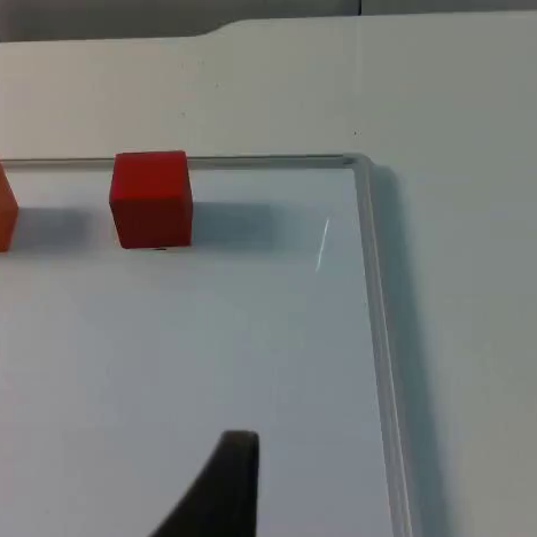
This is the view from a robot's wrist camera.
I'm about to grab the red cube. How wide is it in inches?
approximately 2.2 inches
Checking: how far is the red cube from my camera right now in inches?
approximately 18.7 inches
